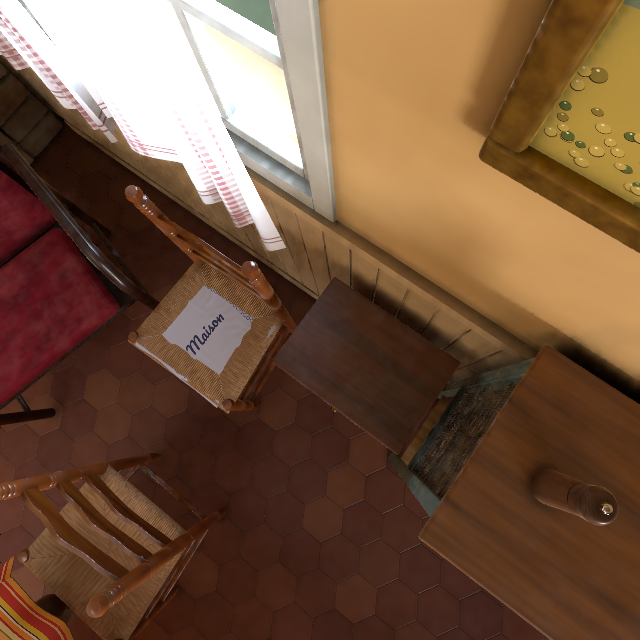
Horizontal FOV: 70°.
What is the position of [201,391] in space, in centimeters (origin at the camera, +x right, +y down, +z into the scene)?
(-39.6, 23.9, 152.4)

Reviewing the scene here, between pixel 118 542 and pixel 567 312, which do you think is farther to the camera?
pixel 118 542

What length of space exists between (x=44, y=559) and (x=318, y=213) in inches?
54.79

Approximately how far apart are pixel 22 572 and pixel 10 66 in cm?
214.8

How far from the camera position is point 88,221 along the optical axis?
1.96 meters

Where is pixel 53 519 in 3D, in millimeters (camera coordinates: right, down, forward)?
(-639, 478, 1095)

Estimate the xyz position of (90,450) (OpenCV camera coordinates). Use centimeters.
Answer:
(-98.7, 56.1, 196.3)

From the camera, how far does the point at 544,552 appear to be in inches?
28.28

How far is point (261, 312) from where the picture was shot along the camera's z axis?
61.35 inches

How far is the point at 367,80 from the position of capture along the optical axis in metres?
0.54

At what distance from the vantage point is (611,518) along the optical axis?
571mm

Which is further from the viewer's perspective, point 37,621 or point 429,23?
point 37,621

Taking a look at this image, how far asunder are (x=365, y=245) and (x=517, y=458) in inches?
20.46

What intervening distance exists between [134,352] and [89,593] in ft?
3.09

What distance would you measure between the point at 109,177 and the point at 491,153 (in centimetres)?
218.9

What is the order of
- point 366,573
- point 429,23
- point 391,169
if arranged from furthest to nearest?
1. point 366,573
2. point 391,169
3. point 429,23

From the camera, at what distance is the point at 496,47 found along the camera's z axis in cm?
39.3

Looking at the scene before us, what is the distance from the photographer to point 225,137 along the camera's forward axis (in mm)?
746

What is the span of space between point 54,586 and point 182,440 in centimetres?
65.4

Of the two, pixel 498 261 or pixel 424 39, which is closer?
pixel 424 39

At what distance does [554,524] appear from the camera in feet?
2.38

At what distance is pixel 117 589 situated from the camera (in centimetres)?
100.5

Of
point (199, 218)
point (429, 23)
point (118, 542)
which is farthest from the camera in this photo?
point (199, 218)
